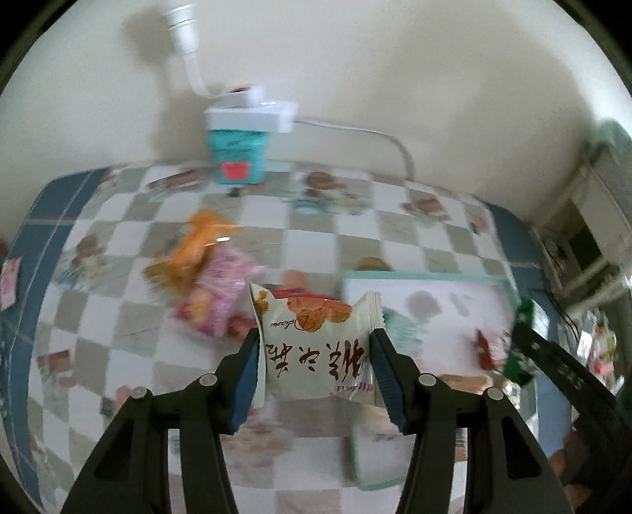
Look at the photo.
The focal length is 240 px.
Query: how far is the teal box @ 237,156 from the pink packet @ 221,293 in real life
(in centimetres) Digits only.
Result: 19.2
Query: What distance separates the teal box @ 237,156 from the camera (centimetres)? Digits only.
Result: 29.3
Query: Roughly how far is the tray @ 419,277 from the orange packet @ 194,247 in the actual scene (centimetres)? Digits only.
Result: 26.7
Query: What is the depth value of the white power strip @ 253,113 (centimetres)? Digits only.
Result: 25.0
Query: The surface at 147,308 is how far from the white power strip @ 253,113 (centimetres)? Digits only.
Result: 26.8
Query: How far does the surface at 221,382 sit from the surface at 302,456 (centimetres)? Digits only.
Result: 18.0
